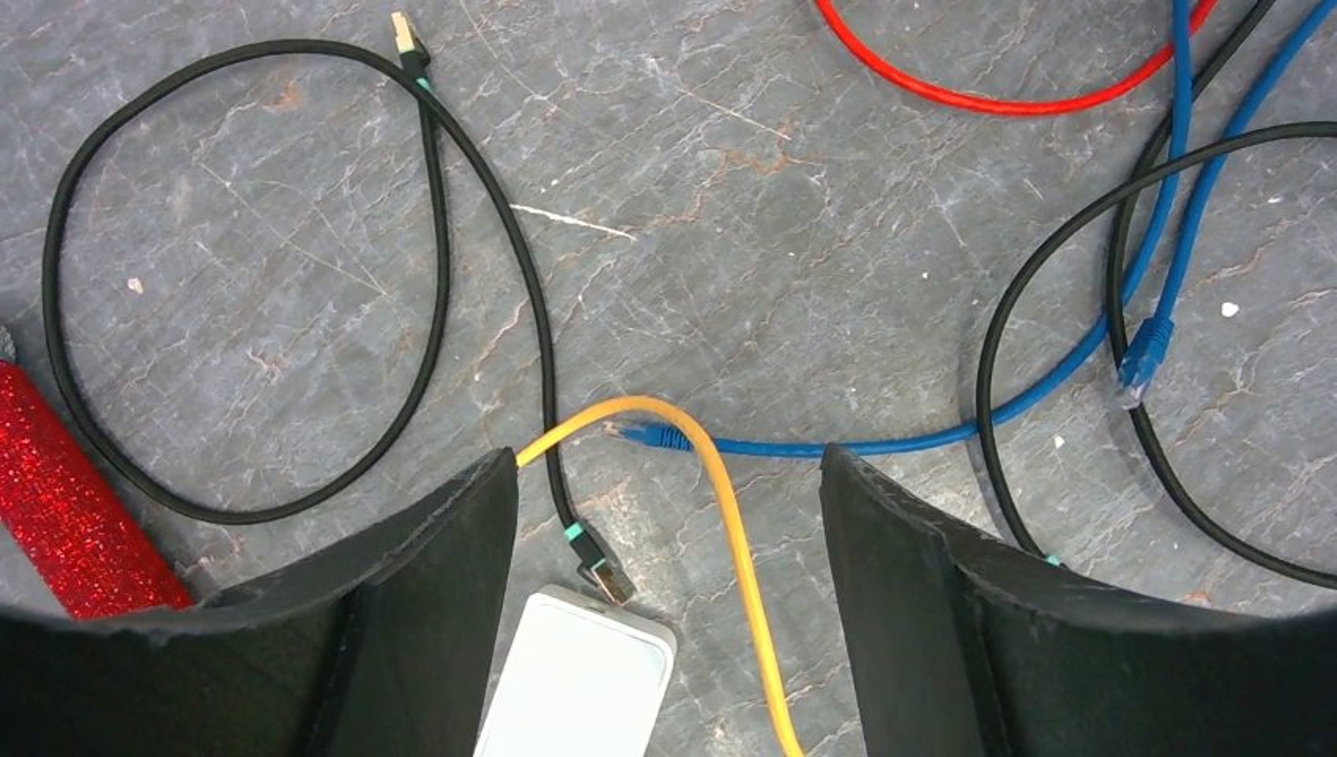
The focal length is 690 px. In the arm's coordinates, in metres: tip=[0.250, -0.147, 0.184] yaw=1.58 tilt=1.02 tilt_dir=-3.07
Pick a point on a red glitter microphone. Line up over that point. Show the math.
Red glitter microphone: at (100, 563)
Going straight down, the gripper lands at: (710, 469)
Error right in the picture ≈ -0.274 m
Error up in the picture ≈ -0.043 m
Picture right, in the arm's axes = (cos(yaw), sin(yaw)) = (cos(1.58), sin(1.58)) = (-0.009, 1.000)
Picture up, in the arm's axes = (-sin(yaw), cos(yaw)) = (-1.000, -0.009)
Move = error right · picture right + error up · picture up = -0.274 · (-0.009, 1.000) + (-0.043) · (-1.000, -0.009) = (0.045, -0.274) m
Goal = tip + move = (0.250, -0.147) + (0.045, -0.274) = (0.295, -0.421) m
Distance to move = √(0.045² + (-0.274)²) = 0.278 m
Lined up already (within 0.02 m)? 0.278 ≥ 0.02, so no
